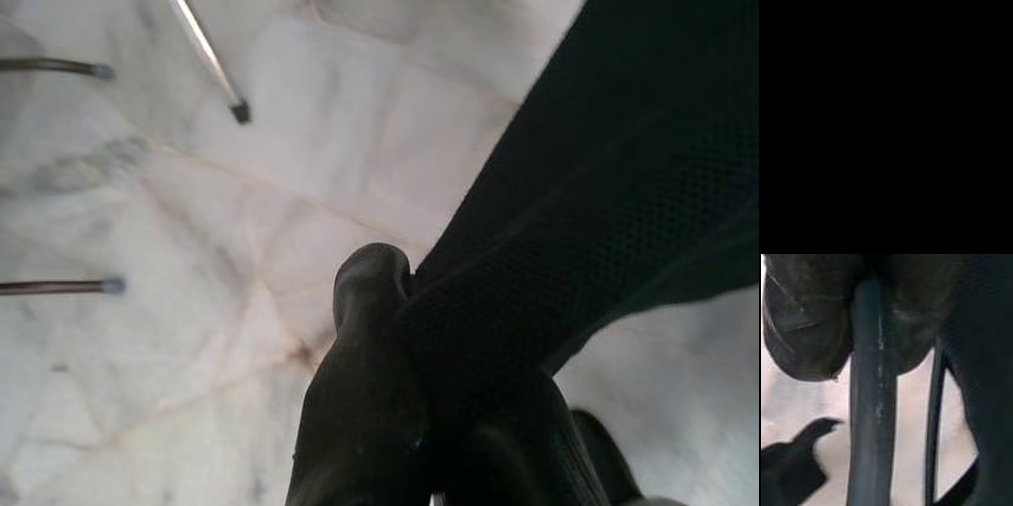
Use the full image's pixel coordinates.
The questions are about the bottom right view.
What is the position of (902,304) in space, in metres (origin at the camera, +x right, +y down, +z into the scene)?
(0.002, -0.010, 0.071)

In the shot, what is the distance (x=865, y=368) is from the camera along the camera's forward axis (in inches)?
2.83

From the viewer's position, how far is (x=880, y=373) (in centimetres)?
7.1

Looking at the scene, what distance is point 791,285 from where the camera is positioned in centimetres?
6.6

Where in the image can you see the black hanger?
(865, 438)

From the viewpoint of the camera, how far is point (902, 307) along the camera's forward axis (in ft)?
0.23

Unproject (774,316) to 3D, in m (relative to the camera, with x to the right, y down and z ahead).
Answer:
(-0.017, -0.010, 0.075)

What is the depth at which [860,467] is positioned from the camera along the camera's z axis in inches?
2.81

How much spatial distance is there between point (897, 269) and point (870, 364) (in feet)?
0.04

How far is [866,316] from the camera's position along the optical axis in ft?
0.23

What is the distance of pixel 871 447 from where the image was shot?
0.07m

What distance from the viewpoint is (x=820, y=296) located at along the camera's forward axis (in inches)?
2.70
